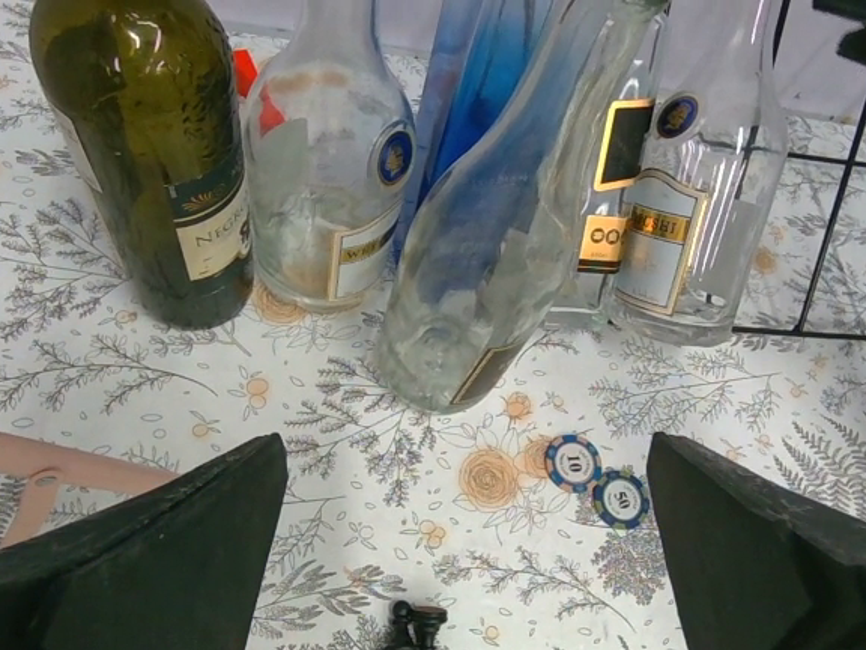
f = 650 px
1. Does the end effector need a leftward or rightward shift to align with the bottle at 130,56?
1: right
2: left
2
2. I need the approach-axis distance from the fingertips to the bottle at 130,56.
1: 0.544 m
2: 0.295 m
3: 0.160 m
3
